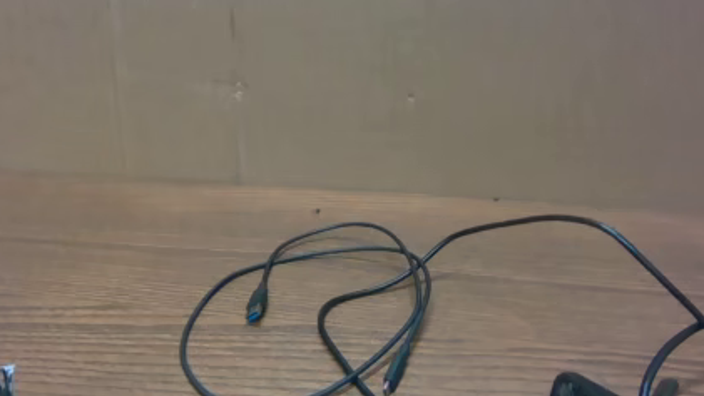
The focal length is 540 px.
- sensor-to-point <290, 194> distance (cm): 62.6
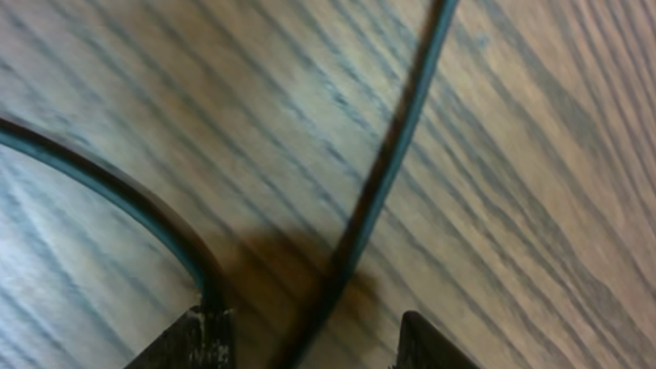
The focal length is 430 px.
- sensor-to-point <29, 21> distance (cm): 7.7
